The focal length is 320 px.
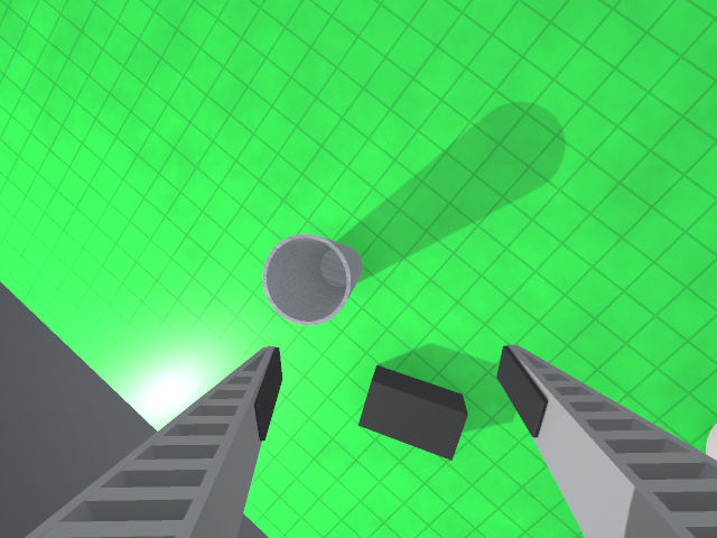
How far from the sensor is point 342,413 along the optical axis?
13.65 inches

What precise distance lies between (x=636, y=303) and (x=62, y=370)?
172.2 cm

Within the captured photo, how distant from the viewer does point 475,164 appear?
298 mm

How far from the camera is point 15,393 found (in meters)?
1.303

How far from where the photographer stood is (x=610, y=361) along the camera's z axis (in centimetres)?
29.4

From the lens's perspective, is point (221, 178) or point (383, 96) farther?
point (221, 178)

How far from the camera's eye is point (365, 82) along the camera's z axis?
1.015ft

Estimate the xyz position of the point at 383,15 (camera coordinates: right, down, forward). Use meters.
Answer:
(0.023, -0.235, 0.301)

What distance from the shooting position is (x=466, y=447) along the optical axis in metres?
0.326

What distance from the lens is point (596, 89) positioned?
0.903ft

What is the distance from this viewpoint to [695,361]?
281 millimetres

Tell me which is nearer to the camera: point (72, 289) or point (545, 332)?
point (545, 332)

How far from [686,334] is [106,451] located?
1702 millimetres

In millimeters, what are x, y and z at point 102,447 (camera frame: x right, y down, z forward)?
(-983, 686, 1247)

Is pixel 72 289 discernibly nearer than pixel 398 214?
No

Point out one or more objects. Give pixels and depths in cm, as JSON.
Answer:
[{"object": "cup", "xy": [310, 278], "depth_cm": 30.6}, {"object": "block", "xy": [415, 413], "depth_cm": 29.3}]

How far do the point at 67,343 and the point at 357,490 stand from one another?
0.395 meters

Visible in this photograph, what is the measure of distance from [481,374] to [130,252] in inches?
16.02
